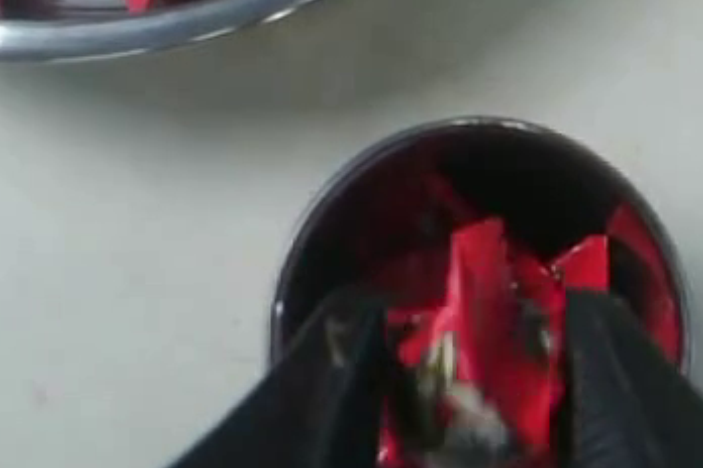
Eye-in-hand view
Query: tcp to the bowl at 522,172 along the approach axis, how far
Result: Something like 54 millimeters.
Query: Side offset from my fingertips to the bowl at 522,172?
Result: For the bowl at 522,172: 8 millimeters to the right.
